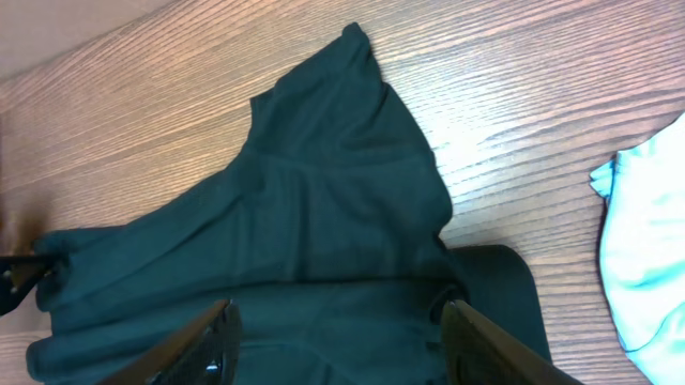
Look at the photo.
How far should the end effector advance along its axis to be level with the dark cloth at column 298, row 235? Roughly is fine. Write numbers in words.
Answer: twenty-five centimetres
How far must the arm move sideways so the gripper is aligned with the dark cloth? Roughly is fine. Write numbers in words.
Answer: five centimetres left
